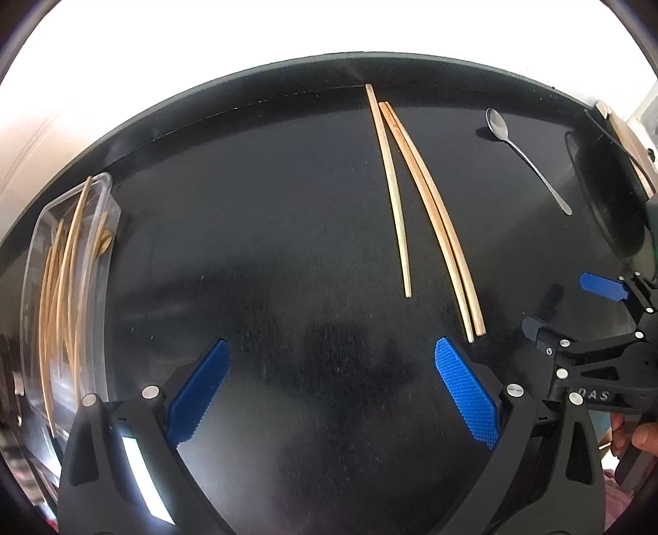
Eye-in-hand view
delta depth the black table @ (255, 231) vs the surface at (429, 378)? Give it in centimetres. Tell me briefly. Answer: It's 3.7 centimetres farther away.
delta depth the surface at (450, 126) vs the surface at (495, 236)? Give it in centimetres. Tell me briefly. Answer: It's 4.4 centimetres farther away.
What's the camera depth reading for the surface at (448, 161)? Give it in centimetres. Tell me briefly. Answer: 22.9 centimetres.
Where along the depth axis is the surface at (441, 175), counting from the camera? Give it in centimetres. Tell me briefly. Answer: Approximately 22.3 centimetres.
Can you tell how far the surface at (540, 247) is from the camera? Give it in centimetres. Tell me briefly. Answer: Maybe 20.1 centimetres.
